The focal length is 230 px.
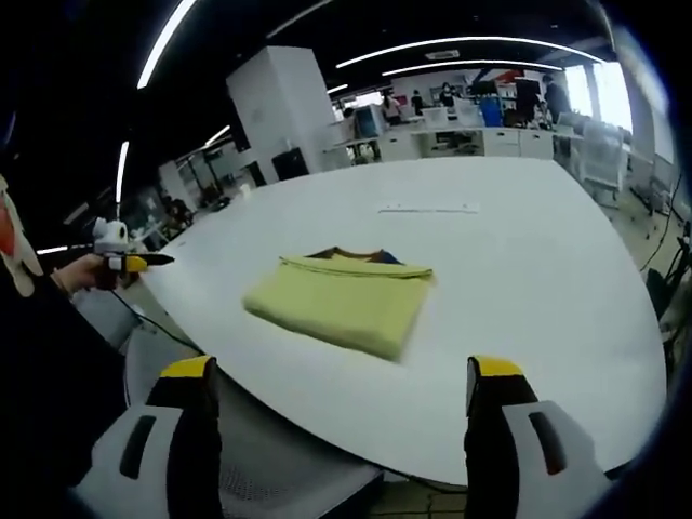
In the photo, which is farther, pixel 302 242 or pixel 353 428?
pixel 302 242

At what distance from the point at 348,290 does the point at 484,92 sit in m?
6.71

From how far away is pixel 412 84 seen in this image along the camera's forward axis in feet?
17.75

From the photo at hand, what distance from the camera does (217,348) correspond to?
39.3 centimetres

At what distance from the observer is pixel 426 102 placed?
5552 millimetres

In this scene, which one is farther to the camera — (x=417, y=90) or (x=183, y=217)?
(x=417, y=90)

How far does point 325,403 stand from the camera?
257 millimetres

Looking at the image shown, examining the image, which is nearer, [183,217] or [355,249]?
[355,249]

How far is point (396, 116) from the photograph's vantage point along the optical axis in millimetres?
3887

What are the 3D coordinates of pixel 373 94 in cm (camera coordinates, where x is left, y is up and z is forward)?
(-73.4, 375.4, 417.4)

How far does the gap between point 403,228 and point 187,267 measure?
0.87 meters

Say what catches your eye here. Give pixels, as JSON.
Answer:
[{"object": "desk", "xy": [541, 260]}]

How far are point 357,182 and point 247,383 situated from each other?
2.936 feet

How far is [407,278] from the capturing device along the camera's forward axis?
15.59 inches

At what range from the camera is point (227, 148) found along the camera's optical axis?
6298mm

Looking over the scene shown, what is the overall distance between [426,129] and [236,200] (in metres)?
2.00

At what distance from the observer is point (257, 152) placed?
3.21 metres

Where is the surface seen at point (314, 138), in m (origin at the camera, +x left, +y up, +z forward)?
(0.382, 1.707, 2.895)
